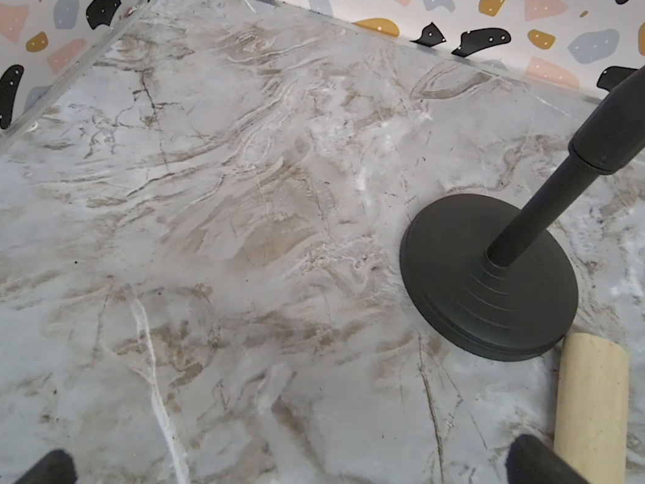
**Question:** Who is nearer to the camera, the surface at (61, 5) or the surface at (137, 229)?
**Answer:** the surface at (137, 229)

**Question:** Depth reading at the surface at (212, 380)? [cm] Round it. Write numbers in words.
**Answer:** twenty-three centimetres

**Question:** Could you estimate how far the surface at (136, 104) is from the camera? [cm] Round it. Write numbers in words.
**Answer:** thirty-three centimetres

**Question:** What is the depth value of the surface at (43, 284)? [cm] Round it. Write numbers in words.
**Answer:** twenty-four centimetres

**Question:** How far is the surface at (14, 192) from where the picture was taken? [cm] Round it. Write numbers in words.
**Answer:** twenty-seven centimetres

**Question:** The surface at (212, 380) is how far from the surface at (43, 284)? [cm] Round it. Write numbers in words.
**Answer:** twelve centimetres

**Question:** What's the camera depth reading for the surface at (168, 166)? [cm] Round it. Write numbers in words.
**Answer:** thirty centimetres

